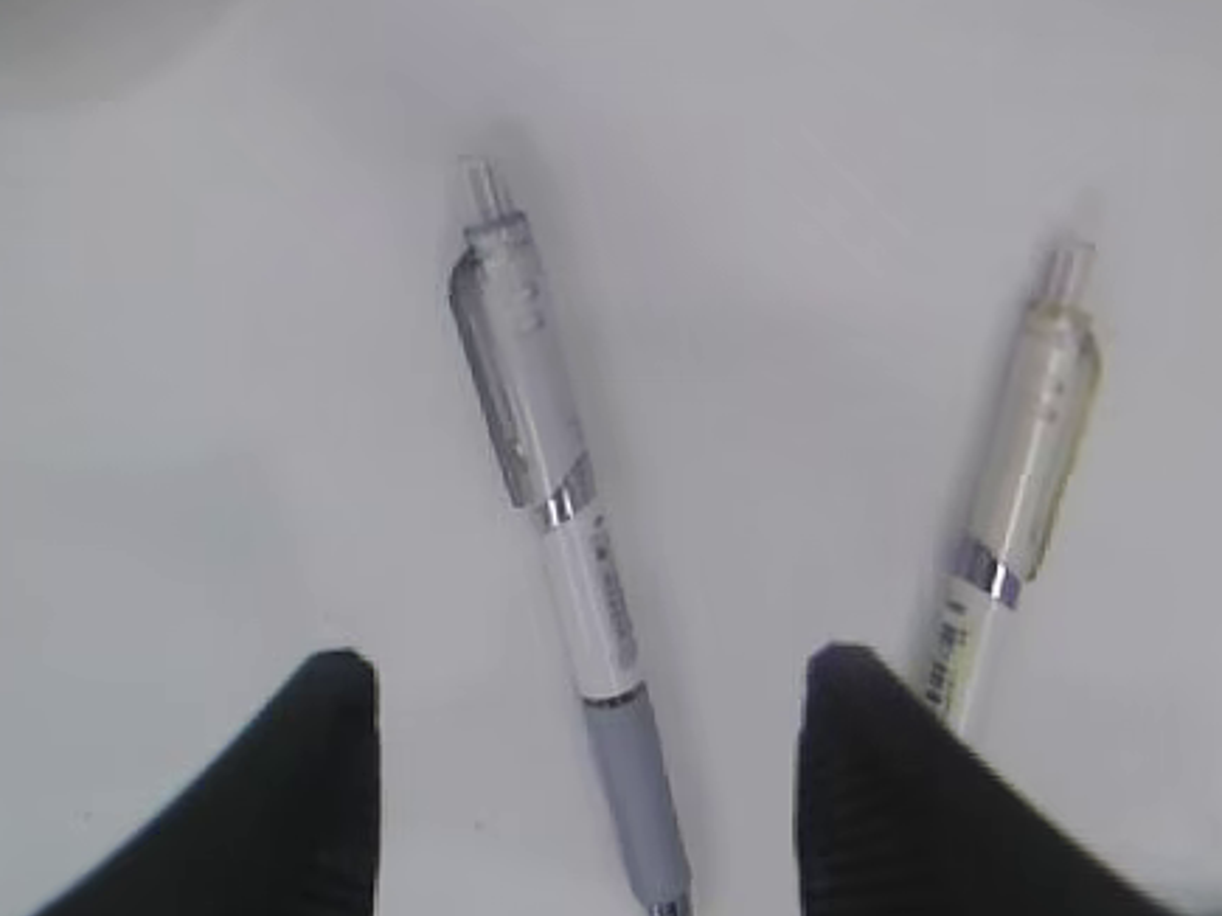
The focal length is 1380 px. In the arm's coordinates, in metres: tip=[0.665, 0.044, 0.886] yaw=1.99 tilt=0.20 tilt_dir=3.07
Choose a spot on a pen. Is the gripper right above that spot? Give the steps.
Pen: pixel (498, 304)
Going straight down, the gripper lands at: (518, 451)
Gap right in the picture ≈ -0.003 m
Gap up in the picture ≈ 0.024 m
Picture right, in the arm's axes = (cos(yaw), sin(yaw)) = (cos(1.99), sin(1.99)) = (-0.407, 0.913)
Picture up, in the arm's axes = (-sin(yaw), cos(yaw)) = (-0.913, -0.407)
Move = gap right * picture right + gap up * picture up = -0.003 * (-0.407, 0.913) + 0.024 * (-0.913, -0.407) = (-0.021, -0.013) m
Target = tip + move = (0.665, 0.044) + (-0.021, -0.013) = (0.644, 0.031) m
Distance to move = sqrt((-0.021)^2 + (-0.013)^2) = 0.025 m
Lined up (within 0.02 m)? 0.025 >= 0.02, so no
